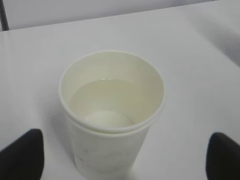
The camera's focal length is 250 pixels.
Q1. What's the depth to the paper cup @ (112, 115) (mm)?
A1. 246 millimetres

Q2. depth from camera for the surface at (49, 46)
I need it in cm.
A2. 32.8 centimetres

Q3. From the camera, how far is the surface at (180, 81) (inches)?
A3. 11.9 inches

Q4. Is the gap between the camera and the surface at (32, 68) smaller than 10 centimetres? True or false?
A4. false

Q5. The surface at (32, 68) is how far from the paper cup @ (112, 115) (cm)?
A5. 11.6 centimetres

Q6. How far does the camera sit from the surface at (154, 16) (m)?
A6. 0.418 metres

